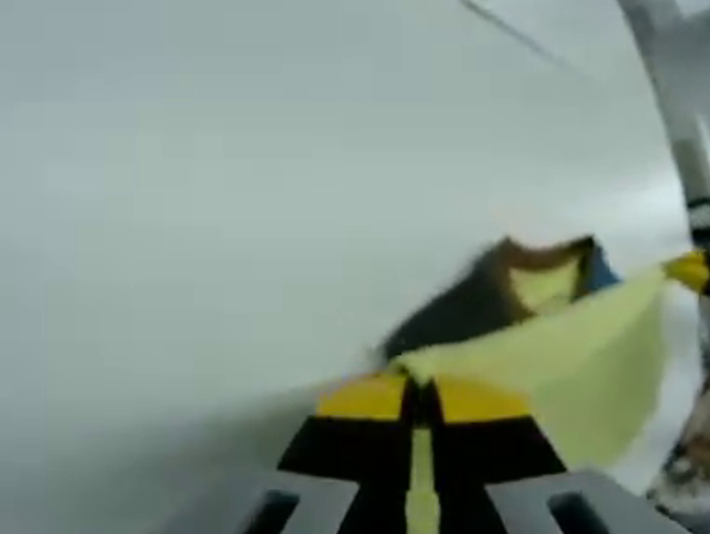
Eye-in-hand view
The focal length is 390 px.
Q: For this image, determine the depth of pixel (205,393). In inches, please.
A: About 5.5 in.
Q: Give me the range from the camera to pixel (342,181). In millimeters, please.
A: About 184 mm.
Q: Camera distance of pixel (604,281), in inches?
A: About 12.0 in.
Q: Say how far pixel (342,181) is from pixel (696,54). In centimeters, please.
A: About 545.7 cm.
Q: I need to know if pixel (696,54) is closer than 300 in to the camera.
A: Yes.
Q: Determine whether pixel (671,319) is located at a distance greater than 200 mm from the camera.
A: Yes.
